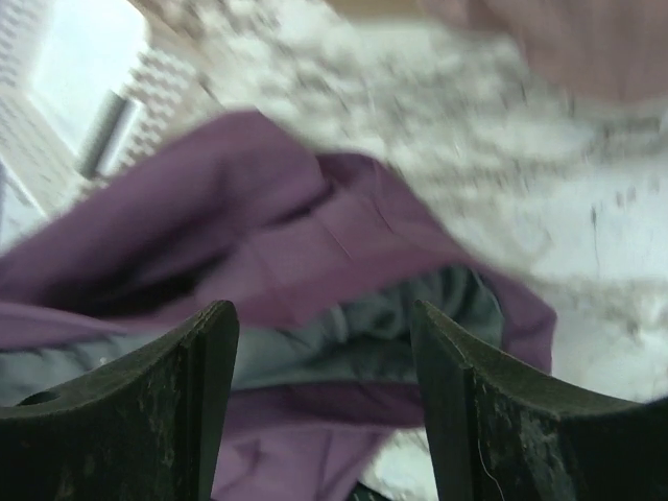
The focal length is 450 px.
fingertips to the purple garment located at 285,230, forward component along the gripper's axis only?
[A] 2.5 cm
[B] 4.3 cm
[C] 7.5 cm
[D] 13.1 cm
[D]
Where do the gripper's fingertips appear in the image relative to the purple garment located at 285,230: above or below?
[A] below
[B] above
[A]
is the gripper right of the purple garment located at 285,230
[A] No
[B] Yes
[B]
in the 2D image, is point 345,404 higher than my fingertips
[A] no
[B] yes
[A]
